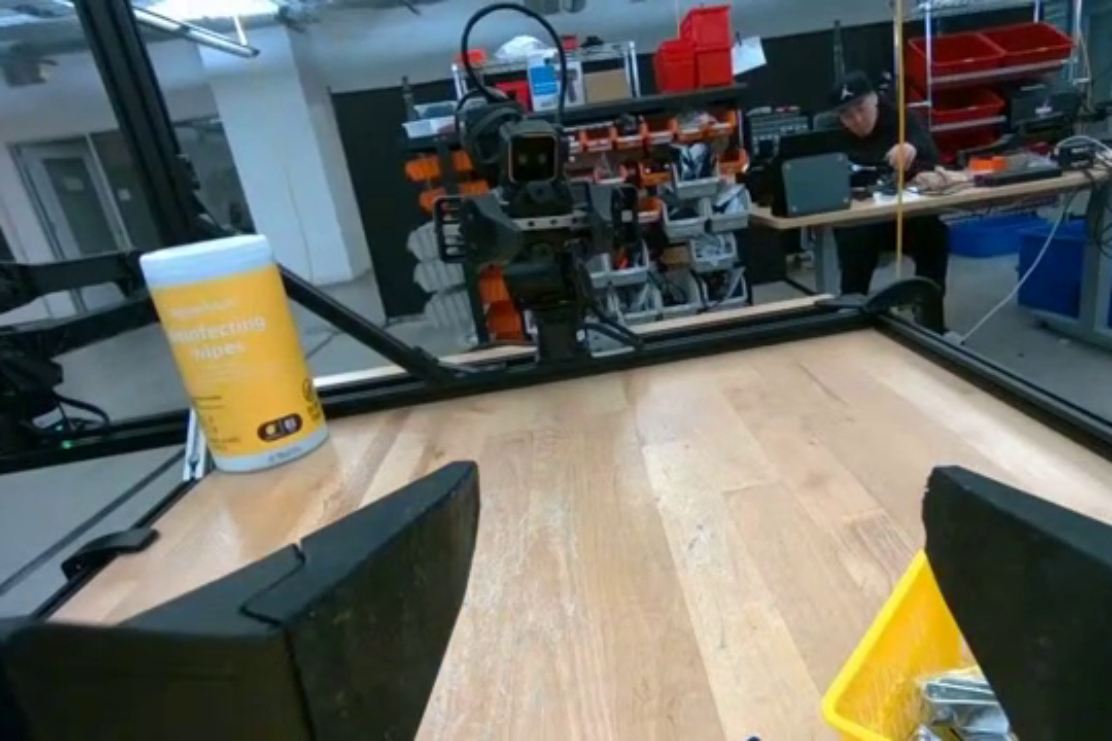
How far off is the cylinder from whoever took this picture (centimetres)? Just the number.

58.0

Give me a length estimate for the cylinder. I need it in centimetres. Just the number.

20.9

